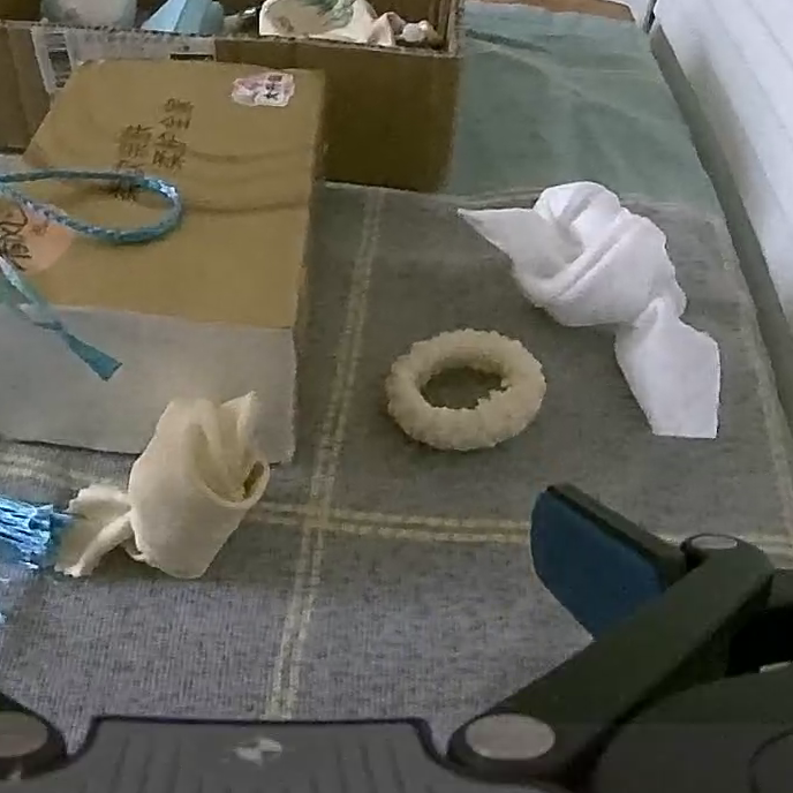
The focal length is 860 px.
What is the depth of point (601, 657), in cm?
6.6
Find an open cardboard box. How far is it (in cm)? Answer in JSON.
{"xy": [385, 108], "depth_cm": 31.6}
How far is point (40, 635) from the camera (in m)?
0.208
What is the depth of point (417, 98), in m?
0.310
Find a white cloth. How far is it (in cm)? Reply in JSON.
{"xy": [606, 274], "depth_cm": 24.7}
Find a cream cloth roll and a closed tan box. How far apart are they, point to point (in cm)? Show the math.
Cream cloth roll: pixel (191, 493), depth: about 19.9 cm
Closed tan box: pixel (212, 258), depth: about 22.6 cm
Offset across the image: about 5.7 cm
Depth offset = 22.6 - 19.9 = 2.7 cm
Total distance = sqrt(offset across the image^2 + depth offset^2) = sqrt(5.7^2 + 2.7^2) = 6.3 cm
